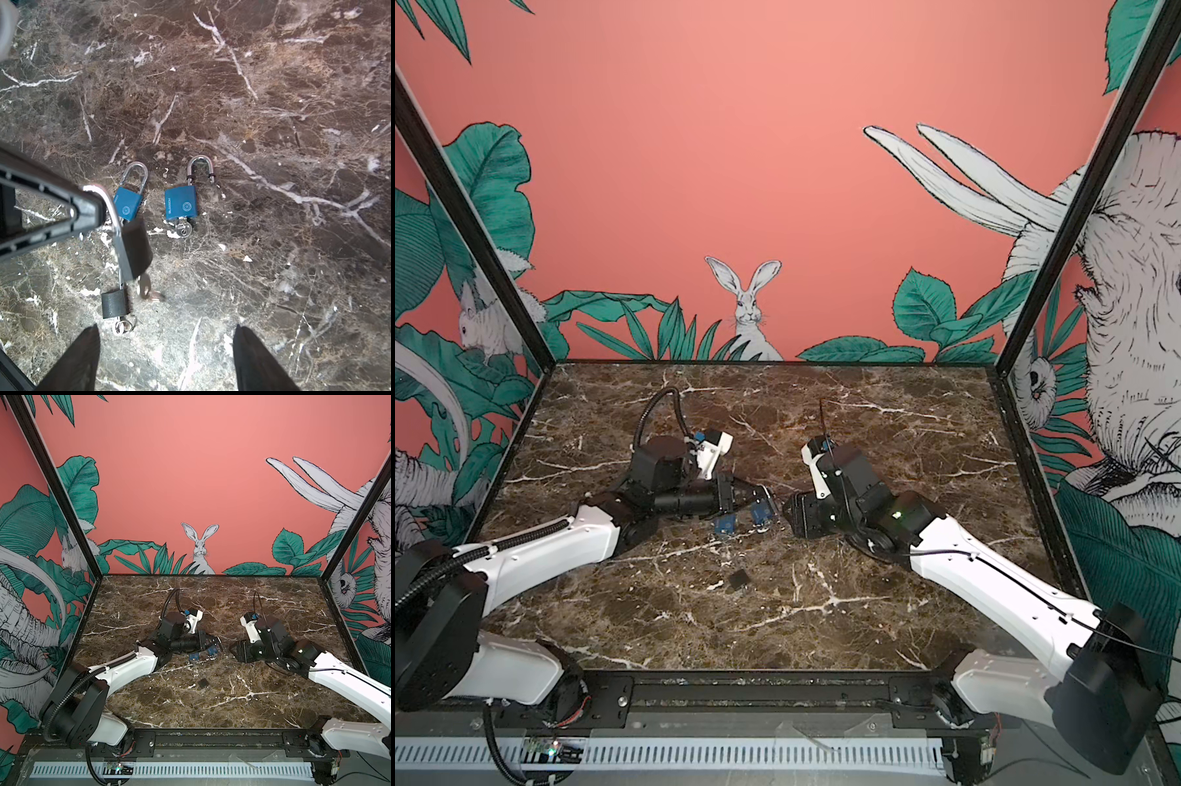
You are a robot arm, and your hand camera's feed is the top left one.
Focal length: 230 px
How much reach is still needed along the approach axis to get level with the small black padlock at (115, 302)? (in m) The small black padlock at (115, 302) is 0.134 m ahead.
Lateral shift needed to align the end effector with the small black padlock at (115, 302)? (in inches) About 2.2 in left.
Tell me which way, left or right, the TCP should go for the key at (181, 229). Pretty sure it's right.
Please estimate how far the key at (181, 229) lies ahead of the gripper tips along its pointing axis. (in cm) Approx. 16.4 cm.
